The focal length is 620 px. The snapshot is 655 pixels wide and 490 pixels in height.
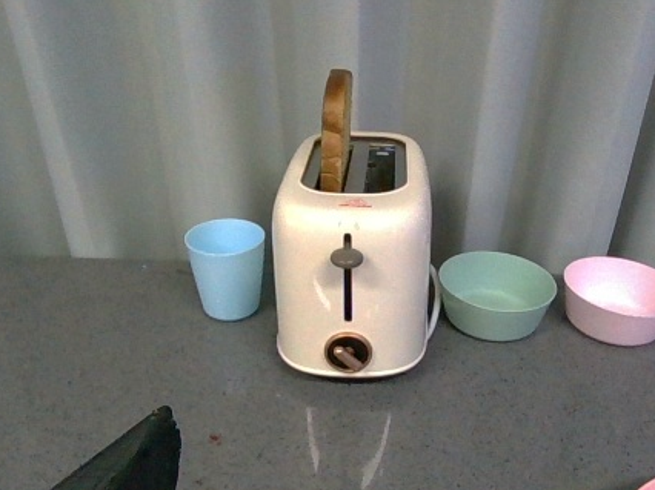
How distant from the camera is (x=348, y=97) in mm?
533

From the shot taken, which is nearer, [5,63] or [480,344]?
[480,344]

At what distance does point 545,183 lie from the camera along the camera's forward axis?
693 mm

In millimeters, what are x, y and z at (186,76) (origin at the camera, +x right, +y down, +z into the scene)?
(-137, -165, 632)

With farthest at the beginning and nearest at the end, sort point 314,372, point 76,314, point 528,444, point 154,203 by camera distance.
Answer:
point 154,203 > point 76,314 > point 314,372 > point 528,444

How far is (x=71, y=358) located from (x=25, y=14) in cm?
32.3

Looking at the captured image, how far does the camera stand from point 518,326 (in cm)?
58.0

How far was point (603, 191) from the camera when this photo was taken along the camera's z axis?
652 mm

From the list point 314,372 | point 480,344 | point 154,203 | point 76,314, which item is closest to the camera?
point 314,372

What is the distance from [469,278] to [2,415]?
0.464 m

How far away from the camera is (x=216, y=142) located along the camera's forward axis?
666 millimetres

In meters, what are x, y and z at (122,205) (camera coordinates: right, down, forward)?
(-0.239, -0.045, 0.745)

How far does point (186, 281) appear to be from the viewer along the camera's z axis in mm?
707

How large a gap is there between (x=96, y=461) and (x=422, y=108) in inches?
25.09

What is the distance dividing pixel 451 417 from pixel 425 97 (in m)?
0.350

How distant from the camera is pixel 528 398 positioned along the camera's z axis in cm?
51.8

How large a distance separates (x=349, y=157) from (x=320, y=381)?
0.705ft

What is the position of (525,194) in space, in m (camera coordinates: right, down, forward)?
(0.231, -0.059, 0.708)

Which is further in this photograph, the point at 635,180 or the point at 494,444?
the point at 635,180

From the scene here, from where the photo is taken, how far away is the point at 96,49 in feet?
2.163

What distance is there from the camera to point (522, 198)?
27.98 inches

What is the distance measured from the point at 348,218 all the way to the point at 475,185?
260mm

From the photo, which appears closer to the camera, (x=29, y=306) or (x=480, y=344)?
(x=480, y=344)
